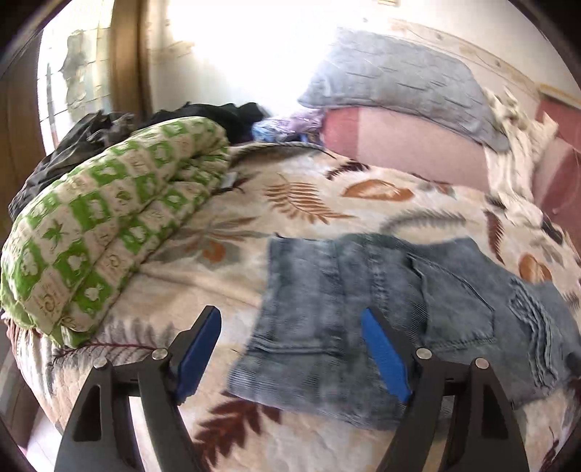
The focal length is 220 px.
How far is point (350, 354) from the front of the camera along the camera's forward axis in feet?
0.436

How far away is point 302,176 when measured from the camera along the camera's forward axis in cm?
47.5

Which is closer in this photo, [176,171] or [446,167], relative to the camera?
[176,171]

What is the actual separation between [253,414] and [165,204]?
11.51 inches

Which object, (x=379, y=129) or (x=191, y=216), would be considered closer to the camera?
(x=191, y=216)

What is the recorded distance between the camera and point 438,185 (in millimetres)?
472

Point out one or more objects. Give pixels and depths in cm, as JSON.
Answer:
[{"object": "folded pants", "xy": [393, 312], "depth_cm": 14.9}, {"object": "leaf-print bed", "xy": [312, 203], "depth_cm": 37.9}]

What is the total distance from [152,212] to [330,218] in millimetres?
268

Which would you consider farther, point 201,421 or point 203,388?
point 203,388

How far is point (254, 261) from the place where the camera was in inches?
10.27

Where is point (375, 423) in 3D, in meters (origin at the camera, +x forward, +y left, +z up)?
(0.101, -0.054, -0.109)

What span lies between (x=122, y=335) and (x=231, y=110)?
738 millimetres

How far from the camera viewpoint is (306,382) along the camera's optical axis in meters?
0.117

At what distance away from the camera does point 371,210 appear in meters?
0.365

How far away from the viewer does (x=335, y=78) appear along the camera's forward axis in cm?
46.0

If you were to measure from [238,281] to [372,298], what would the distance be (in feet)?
0.428

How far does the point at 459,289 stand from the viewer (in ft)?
0.621

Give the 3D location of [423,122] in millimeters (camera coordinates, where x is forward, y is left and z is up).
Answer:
(469, -379, 360)
